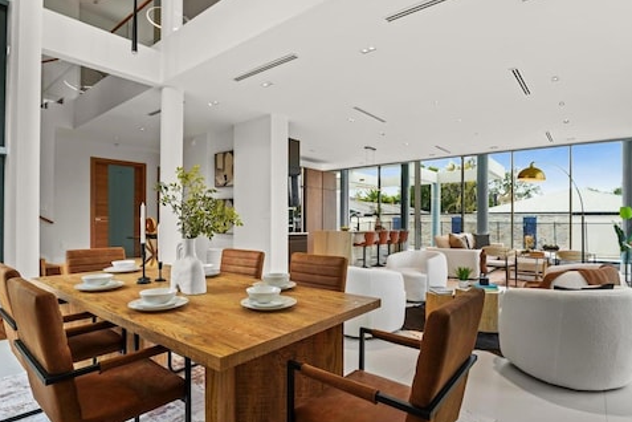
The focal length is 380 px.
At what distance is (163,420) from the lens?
210 centimetres

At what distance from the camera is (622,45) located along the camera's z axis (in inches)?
157

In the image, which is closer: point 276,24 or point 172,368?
point 172,368

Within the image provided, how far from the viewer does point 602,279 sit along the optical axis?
2.92m

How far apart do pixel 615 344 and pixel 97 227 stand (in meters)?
8.50

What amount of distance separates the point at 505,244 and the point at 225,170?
7.08 meters

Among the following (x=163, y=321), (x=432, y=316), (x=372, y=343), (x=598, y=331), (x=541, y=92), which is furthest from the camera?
(x=541, y=92)

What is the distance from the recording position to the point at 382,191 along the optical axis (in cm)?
1179

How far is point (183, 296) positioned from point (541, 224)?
30.9 feet

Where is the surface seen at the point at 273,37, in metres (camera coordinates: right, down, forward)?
(-0.42, -1.69, 3.82)

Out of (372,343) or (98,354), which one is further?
(372,343)

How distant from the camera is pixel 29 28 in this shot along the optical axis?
3.79 m

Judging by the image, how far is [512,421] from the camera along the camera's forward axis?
2080 millimetres

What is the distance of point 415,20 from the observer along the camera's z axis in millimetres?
3500

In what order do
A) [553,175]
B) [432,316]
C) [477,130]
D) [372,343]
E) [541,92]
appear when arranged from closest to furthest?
[432,316] → [372,343] → [541,92] → [477,130] → [553,175]

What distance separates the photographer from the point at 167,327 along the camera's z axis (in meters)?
1.38

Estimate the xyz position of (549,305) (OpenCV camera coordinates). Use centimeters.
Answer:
(156, 64, 249)

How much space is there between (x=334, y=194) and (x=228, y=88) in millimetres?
6932

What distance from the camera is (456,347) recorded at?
3.66 feet

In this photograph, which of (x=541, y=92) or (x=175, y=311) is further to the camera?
(x=541, y=92)

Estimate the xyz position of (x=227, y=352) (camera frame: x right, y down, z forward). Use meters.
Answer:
(-0.27, 0.43, 1.12)

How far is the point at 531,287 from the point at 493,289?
661mm

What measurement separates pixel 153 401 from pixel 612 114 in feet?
25.2
